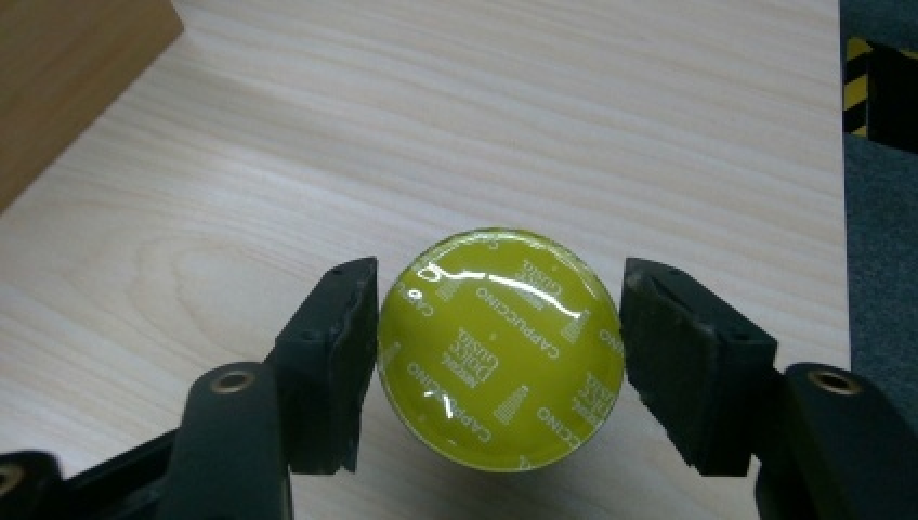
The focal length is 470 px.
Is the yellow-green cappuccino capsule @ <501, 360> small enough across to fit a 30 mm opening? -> No
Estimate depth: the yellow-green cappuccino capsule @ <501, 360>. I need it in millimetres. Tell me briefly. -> Seen from the camera, the yellow-green cappuccino capsule @ <501, 360> lies at a depth of 85 mm.
